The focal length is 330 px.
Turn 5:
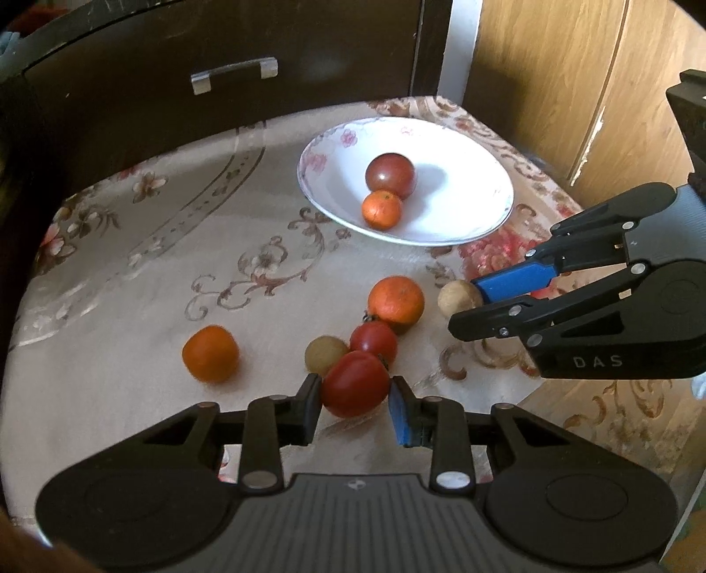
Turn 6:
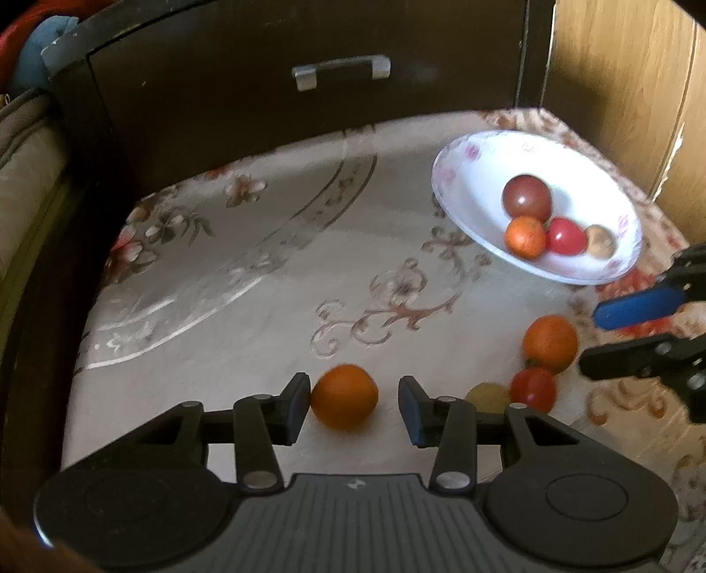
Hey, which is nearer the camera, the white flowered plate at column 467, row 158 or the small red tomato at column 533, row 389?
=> The small red tomato is nearer the lens.
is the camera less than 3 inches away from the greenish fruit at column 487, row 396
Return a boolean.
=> false
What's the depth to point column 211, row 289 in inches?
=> The depth is 8.8 inches.
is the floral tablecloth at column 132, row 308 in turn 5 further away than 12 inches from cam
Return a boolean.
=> false
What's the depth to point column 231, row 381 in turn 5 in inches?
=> 7.3 inches.
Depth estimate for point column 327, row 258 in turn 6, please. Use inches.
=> 9.2 inches, roughly.
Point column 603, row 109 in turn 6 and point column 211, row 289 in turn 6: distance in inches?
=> approx 36.5 inches
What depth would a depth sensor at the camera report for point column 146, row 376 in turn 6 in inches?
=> 7.2 inches, roughly.
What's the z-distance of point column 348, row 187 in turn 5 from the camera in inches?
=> Estimated at 10.8 inches.
